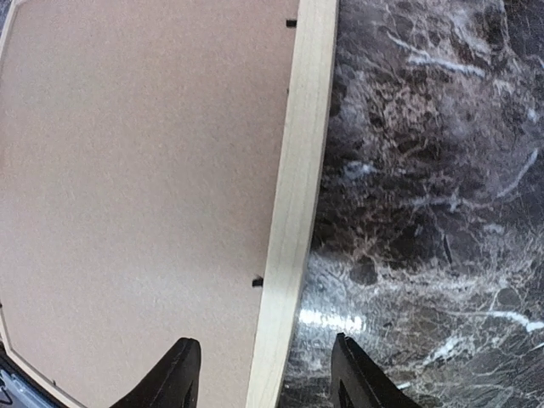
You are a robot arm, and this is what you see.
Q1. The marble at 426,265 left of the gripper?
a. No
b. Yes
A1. a. No

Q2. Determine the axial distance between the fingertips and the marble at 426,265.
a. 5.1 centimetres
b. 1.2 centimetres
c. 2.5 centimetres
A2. a. 5.1 centimetres

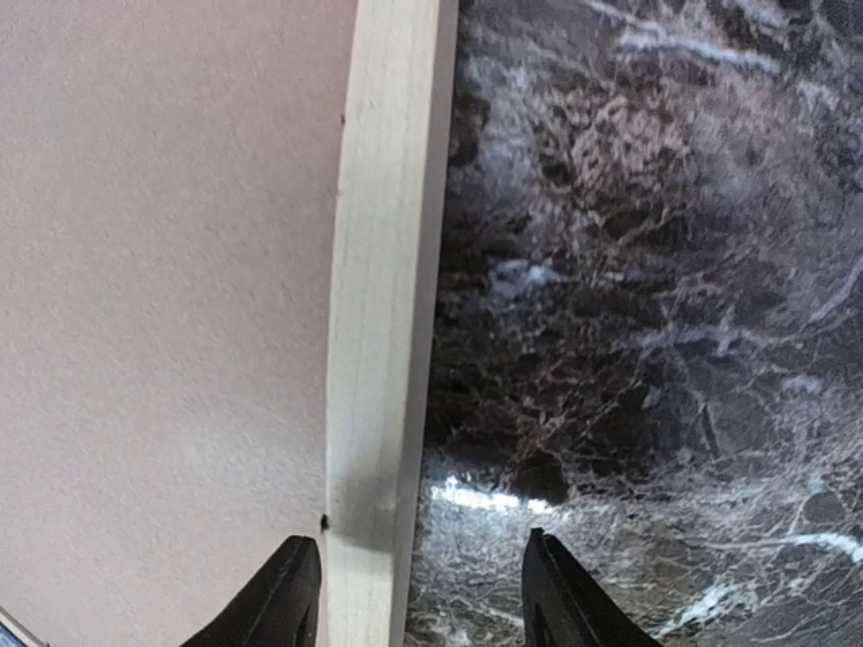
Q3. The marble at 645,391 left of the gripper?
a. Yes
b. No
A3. b. No

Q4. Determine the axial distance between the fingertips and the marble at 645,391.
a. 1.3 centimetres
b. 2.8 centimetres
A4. b. 2.8 centimetres

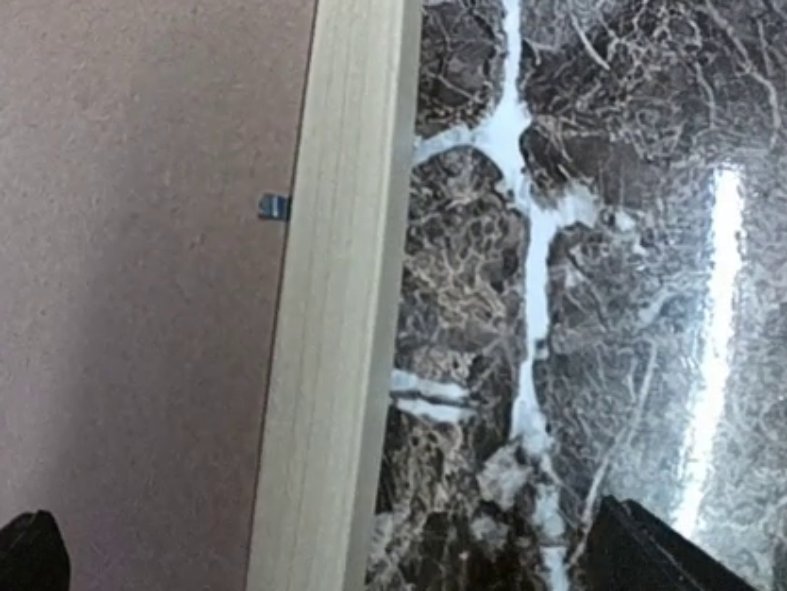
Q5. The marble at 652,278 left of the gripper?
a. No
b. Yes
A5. a. No

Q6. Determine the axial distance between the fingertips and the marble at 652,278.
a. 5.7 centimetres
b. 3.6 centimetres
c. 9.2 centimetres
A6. a. 5.7 centimetres

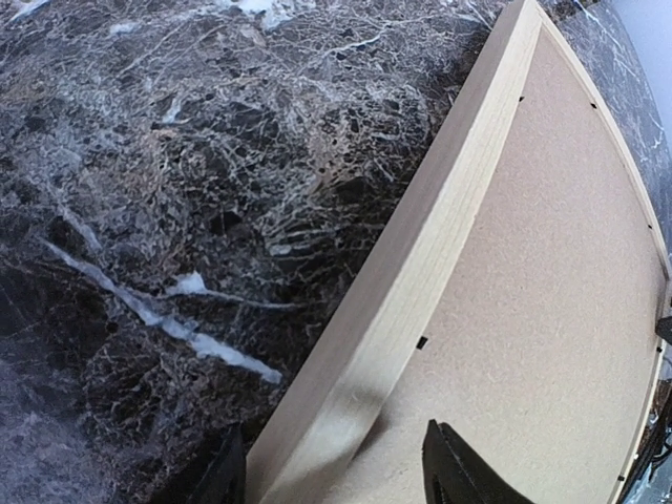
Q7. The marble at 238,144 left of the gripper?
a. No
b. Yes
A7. b. Yes

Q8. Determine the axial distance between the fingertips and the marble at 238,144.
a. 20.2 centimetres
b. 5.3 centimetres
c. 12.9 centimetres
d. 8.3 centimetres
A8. b. 5.3 centimetres

